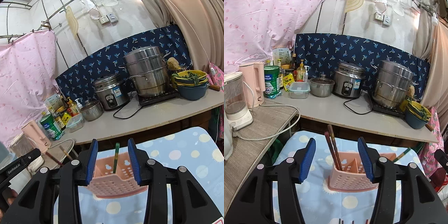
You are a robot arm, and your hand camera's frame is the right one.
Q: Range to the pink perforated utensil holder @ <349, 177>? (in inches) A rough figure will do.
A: 9 in
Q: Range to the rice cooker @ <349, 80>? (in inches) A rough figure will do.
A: 29 in
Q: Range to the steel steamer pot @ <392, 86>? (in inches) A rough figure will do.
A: 24 in
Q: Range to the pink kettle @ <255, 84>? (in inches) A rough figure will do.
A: 16 in
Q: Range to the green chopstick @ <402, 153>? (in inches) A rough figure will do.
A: 8 in
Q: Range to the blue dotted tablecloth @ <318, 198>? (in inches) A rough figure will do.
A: 10 in
